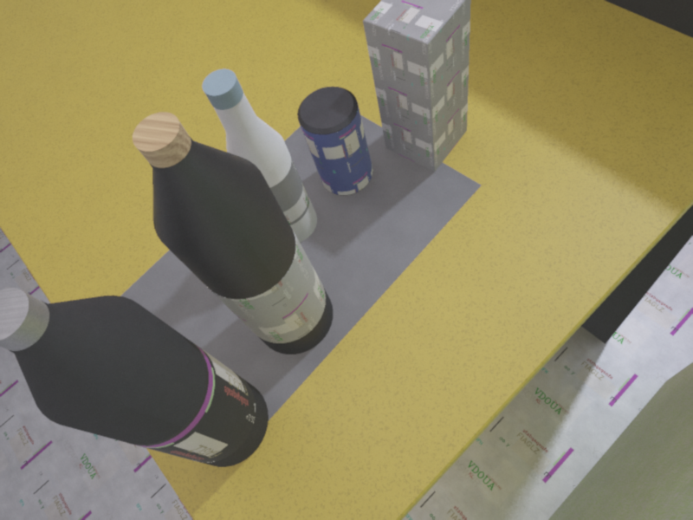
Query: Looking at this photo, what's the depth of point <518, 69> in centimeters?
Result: The depth is 69.0 centimetres.
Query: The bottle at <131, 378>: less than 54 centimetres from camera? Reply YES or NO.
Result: YES.
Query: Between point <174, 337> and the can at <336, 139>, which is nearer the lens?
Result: Looks like point <174, 337>.
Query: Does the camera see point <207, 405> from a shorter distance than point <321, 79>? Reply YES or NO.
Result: YES.
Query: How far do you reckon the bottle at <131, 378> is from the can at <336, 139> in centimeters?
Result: ~32.8 centimetres
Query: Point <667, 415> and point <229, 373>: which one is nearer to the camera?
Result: It looks like point <229, 373> is nearer.
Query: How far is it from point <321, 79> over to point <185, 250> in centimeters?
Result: ~46.5 centimetres
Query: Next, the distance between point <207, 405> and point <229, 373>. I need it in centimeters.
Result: My estimate is 6.1 centimetres.
